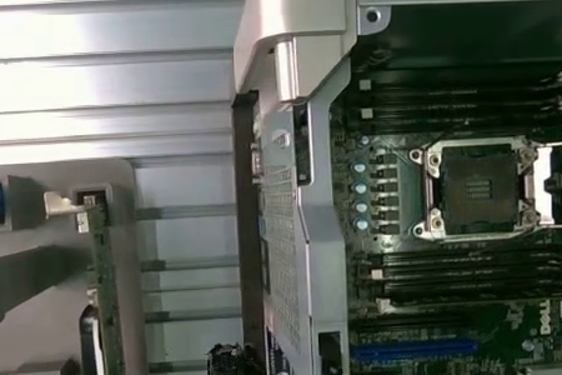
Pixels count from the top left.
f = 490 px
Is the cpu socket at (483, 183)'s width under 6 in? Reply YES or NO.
YES.
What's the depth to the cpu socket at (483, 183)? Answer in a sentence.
Relative to the camera, the cpu socket at (483, 183) sits at a depth of 36.3 cm.
